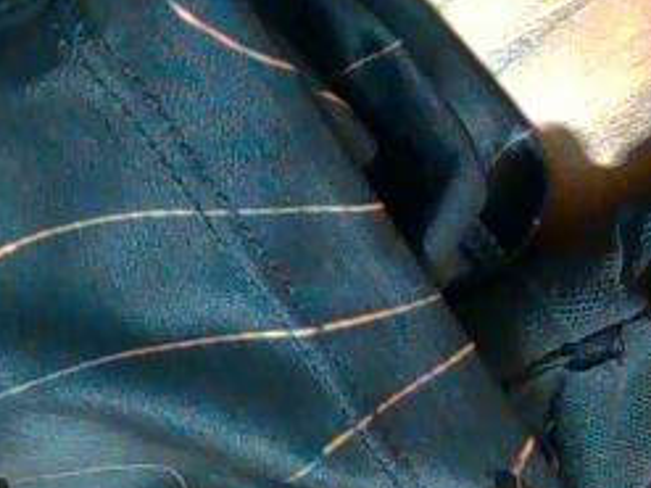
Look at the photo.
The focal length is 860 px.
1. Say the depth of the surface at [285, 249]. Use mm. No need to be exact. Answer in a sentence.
The surface at [285, 249] sits about 125 mm away.
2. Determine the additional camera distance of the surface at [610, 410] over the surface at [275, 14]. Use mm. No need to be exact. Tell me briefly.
By about 30 mm.
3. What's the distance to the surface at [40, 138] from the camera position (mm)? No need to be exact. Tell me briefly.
Approximately 121 mm.
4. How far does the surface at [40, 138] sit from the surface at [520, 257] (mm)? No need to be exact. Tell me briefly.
Roughly 79 mm.
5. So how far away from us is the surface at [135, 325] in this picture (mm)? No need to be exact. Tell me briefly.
132 mm or so.
